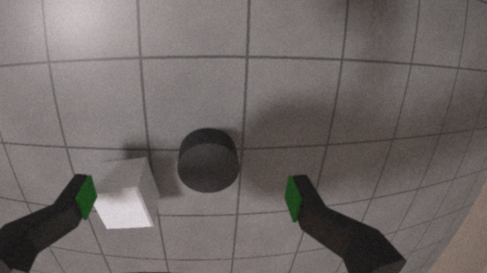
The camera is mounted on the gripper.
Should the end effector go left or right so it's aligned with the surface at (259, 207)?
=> Right
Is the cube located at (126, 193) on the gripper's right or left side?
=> Left
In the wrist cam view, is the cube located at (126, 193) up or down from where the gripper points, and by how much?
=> Down by 0.008 m
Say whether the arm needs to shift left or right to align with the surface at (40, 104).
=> Left
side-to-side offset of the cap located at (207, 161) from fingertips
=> Right by 0.010 m
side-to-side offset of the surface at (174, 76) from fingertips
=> Left by 0.008 m
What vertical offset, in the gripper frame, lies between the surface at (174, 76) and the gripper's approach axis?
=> Up by 0.047 m
